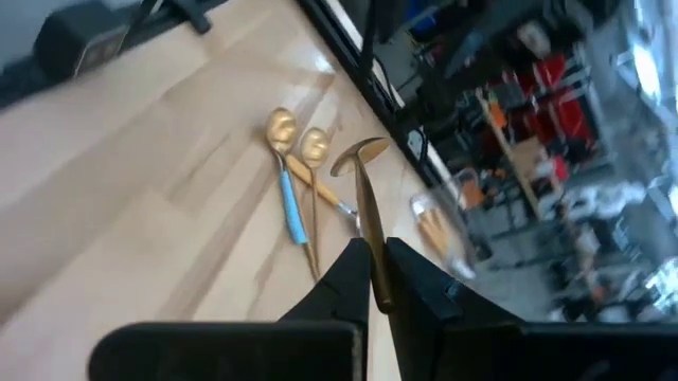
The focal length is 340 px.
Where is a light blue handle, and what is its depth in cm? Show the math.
Location: (295, 227)
Opposite edges: (281, 173), (300, 244)
Span in pixels = sqrt((300 - 281)^2 + (244 - 173)^2) = 73 px
Physical span ≈ 8.6 cm
Depth = focal length * physical span / span in pixels = 340 * 8.6 / 73 = 40.1 cm
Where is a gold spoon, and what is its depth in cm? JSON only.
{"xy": [314, 139], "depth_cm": 43.6}
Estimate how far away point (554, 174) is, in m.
3.459
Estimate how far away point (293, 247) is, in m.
0.384
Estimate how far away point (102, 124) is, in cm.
26.2
